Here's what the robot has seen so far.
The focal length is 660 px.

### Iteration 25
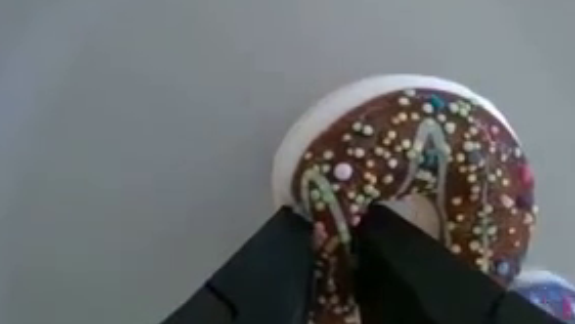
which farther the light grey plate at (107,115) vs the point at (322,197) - the light grey plate at (107,115)
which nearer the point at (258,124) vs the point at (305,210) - the point at (305,210)
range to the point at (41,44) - 11.7 cm

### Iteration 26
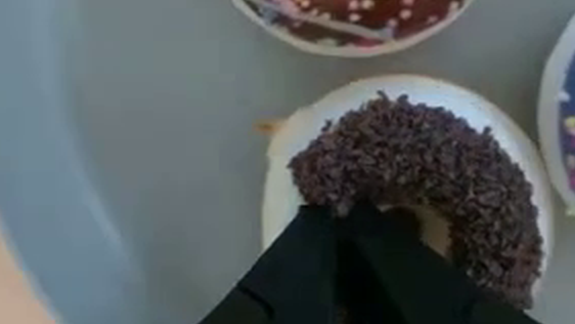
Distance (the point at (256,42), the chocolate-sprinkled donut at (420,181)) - 4.3 cm
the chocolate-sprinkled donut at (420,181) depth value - 10.4 cm
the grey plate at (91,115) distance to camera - 12.7 cm
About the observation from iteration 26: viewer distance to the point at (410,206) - 10.5 cm
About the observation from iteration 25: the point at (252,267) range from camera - 8.1 cm

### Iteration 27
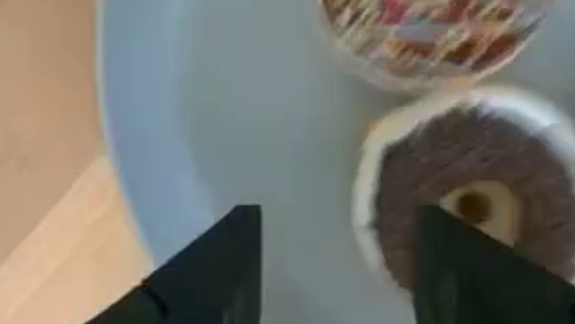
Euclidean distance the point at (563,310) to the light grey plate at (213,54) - 10.4 cm
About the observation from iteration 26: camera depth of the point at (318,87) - 12.6 cm
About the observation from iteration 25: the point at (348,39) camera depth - 13.9 cm
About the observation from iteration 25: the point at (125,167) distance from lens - 12.7 cm
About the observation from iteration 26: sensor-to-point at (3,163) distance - 11.4 cm
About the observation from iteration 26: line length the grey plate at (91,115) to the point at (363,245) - 6.5 cm
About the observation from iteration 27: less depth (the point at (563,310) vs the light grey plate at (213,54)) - the point at (563,310)
